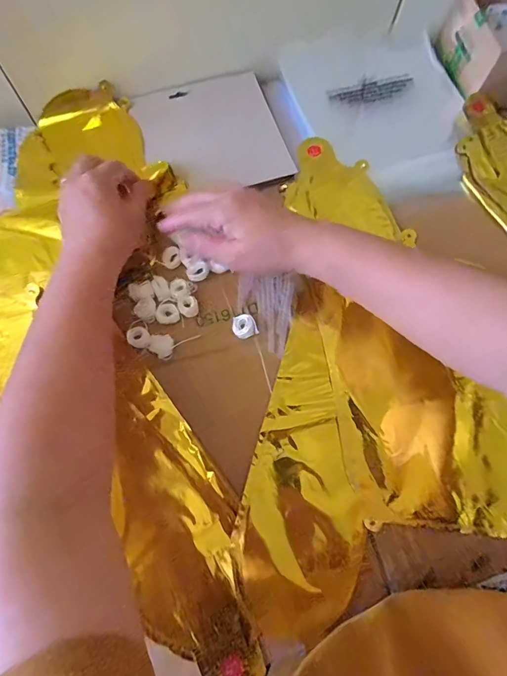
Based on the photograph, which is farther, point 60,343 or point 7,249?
point 7,249

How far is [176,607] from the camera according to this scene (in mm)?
291

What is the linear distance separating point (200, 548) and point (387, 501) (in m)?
0.168

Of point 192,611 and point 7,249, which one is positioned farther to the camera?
point 7,249

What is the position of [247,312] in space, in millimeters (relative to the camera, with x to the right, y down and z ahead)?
(-6, -26, 367)

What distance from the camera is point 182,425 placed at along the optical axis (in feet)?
1.086

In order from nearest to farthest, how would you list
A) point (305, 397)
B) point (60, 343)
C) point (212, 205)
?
point (60, 343) → point (212, 205) → point (305, 397)

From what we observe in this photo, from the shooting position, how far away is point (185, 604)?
292 millimetres

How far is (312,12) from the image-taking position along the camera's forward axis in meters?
0.509

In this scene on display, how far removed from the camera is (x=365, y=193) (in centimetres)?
40.4

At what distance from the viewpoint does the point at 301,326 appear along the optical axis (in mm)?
363

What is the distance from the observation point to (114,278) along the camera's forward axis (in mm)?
333

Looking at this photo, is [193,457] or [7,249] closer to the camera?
[193,457]

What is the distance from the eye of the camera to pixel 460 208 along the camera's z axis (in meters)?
0.449

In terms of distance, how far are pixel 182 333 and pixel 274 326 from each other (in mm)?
90

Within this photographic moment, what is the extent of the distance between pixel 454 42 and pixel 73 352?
59.2 cm

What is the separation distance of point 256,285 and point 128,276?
0.418 ft

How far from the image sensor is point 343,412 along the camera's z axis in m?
0.346

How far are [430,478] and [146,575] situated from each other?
260 millimetres

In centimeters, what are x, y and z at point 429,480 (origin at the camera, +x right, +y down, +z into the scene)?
(16.2, 13.1, 33.9)

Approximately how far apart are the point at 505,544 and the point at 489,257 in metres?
0.307

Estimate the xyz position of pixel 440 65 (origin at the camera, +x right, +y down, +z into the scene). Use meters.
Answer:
(0.250, -0.365, 0.492)

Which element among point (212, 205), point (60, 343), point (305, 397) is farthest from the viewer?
point (305, 397)
